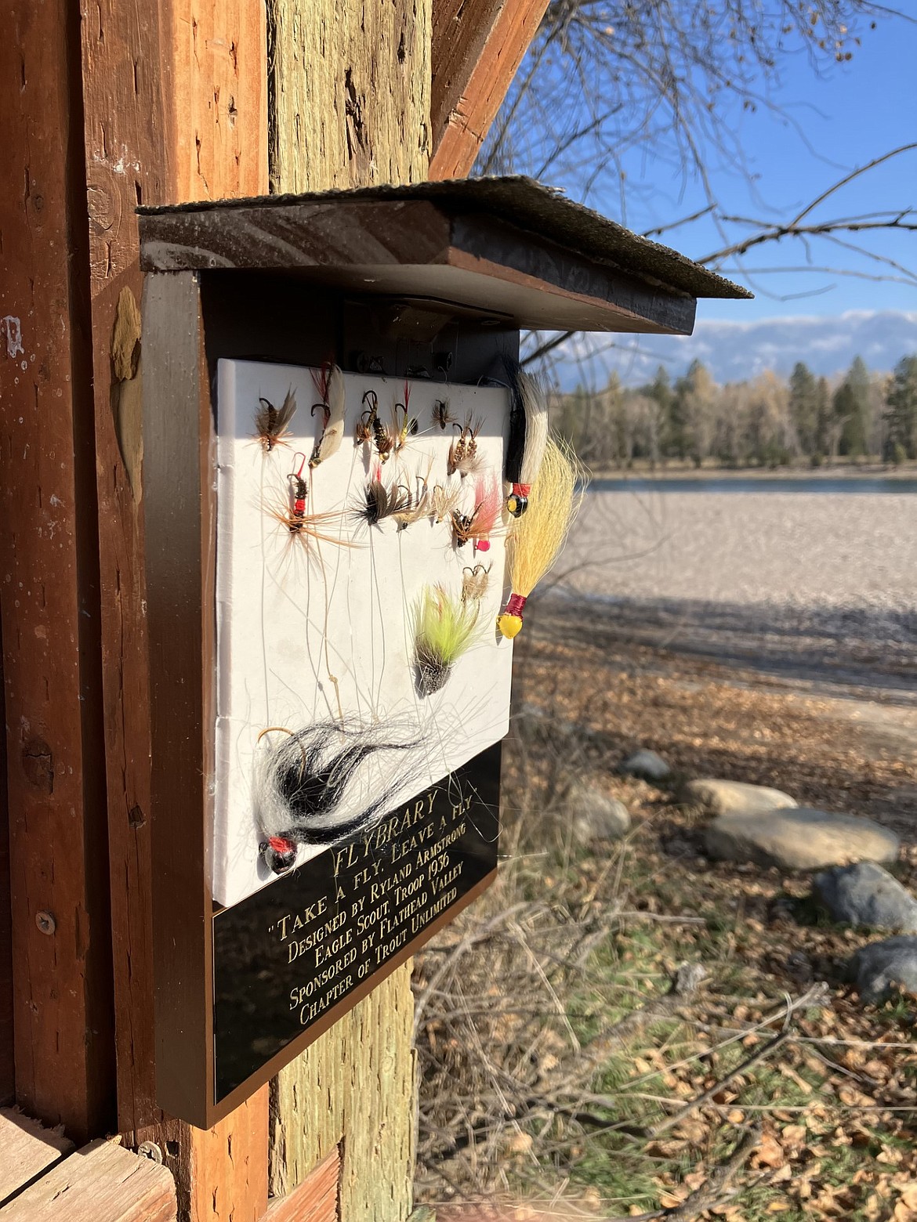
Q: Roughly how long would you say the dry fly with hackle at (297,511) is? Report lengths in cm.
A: 3.2 cm.
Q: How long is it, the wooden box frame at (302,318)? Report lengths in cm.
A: 31.8 cm.
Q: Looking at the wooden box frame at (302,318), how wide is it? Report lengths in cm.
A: 17.9 cm.
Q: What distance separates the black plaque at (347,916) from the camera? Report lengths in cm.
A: 53.0 cm.
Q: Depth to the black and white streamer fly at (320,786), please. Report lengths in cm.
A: 48.6 cm.
